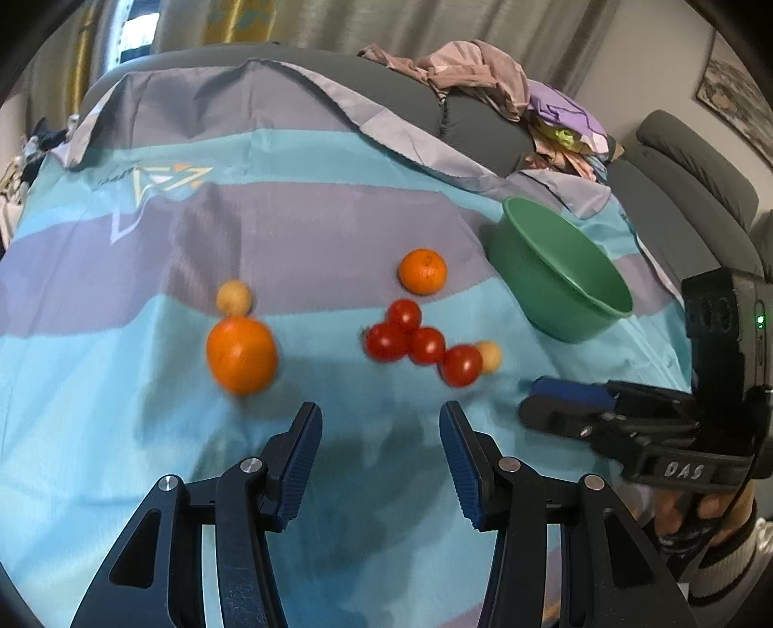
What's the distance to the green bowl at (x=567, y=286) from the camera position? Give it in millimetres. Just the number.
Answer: 231
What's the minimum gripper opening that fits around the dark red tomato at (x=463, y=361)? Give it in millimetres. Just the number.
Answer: 30
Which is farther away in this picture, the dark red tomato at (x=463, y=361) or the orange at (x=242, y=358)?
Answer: dark red tomato
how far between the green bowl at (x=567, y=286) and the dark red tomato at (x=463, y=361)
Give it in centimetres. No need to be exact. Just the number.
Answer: 13
